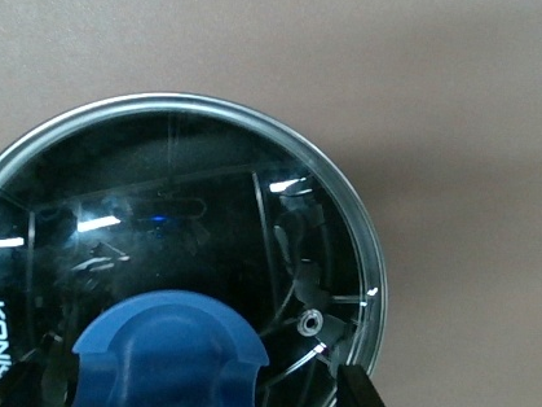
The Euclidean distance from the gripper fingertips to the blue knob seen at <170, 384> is 15 millimetres.
